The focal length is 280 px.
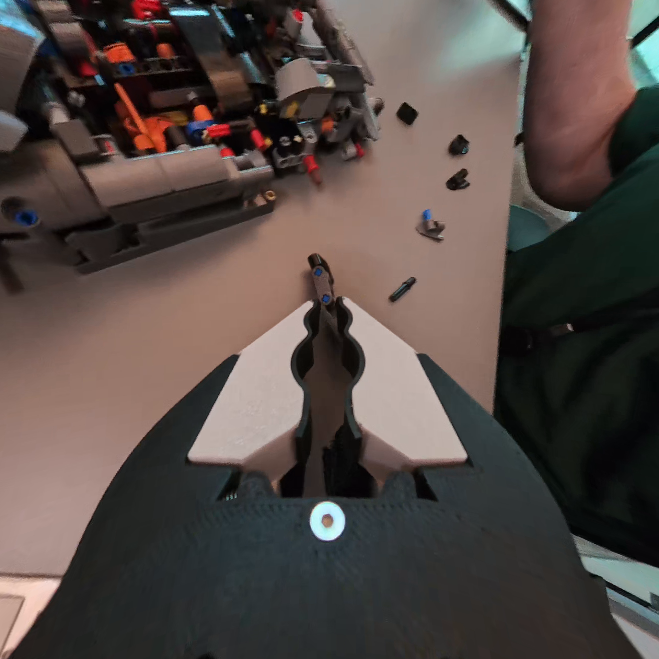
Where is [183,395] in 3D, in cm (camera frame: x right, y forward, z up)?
(-6.9, 13.1, -3.1)

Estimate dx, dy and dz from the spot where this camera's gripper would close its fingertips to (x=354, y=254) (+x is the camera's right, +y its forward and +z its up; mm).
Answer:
(16, 30, 34)

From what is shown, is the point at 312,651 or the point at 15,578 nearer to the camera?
the point at 312,651

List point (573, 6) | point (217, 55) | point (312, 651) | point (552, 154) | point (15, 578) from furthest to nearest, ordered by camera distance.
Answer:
point (552, 154), point (573, 6), point (217, 55), point (15, 578), point (312, 651)

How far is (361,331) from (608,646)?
3.34 inches

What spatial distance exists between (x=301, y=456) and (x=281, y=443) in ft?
0.037

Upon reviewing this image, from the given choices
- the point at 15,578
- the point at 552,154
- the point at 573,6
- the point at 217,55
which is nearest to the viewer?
the point at 15,578

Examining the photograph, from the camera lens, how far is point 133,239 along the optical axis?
0.424 ft

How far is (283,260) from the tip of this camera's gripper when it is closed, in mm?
39

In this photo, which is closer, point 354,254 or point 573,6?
point 354,254

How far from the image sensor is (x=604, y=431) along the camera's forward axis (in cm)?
23.2

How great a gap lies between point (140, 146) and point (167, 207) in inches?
1.37

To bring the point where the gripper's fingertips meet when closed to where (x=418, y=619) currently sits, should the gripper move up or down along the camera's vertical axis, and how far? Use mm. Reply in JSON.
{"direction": "down", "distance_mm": 56}

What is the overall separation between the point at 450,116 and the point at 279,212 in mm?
196

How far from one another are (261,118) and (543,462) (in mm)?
372

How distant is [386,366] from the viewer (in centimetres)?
8.9

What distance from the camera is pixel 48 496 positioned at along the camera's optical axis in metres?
0.108

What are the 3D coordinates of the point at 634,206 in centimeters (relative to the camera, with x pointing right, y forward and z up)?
(27.5, 25.0, 11.1)

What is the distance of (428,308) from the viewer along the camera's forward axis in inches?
7.66

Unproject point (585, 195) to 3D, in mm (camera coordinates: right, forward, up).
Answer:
(328, 354, 171)

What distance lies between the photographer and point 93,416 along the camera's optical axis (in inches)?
4.63

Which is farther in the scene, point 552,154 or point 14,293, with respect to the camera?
point 552,154

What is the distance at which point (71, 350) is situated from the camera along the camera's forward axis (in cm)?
11.9

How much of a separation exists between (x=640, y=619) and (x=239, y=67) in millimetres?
1787

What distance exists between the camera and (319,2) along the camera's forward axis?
150 mm

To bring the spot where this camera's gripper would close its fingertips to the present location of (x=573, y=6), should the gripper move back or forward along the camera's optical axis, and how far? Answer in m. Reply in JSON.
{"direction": "forward", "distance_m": 0.129}

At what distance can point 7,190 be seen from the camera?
0.277ft
